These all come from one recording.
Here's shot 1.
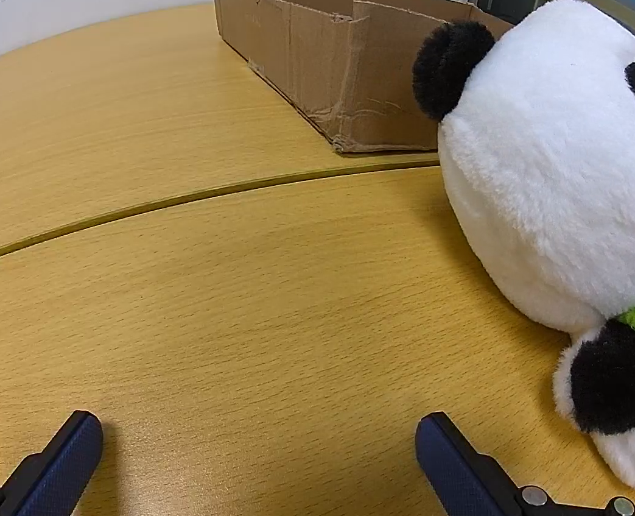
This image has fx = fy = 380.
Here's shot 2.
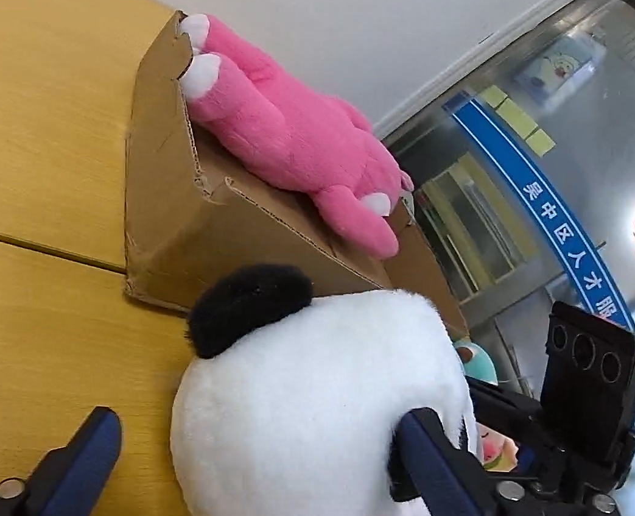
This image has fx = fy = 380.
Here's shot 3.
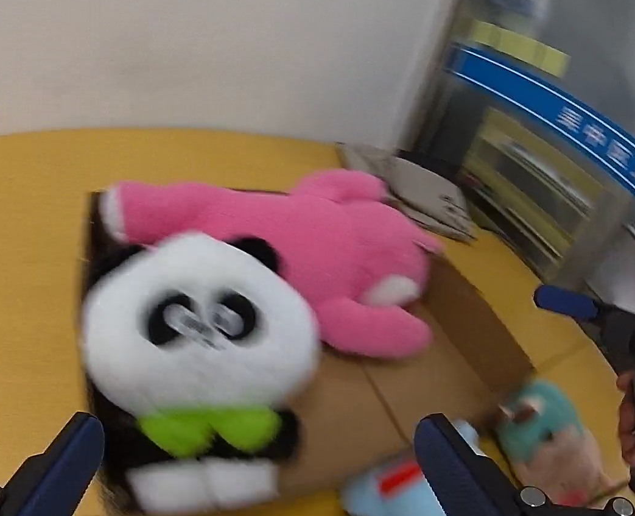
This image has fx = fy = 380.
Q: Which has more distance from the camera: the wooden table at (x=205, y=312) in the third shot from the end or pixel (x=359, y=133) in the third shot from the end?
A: pixel (x=359, y=133) in the third shot from the end
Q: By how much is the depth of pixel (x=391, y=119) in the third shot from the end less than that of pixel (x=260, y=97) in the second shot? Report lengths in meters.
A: 0.145
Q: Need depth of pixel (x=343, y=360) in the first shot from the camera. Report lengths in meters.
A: 0.119
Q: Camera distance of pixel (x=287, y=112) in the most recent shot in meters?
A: 0.996
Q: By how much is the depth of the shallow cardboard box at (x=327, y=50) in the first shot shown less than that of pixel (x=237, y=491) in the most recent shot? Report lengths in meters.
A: 0.028
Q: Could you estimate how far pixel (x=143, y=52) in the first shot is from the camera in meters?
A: 0.356
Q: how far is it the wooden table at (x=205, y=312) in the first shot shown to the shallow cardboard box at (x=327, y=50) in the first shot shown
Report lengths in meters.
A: 0.148
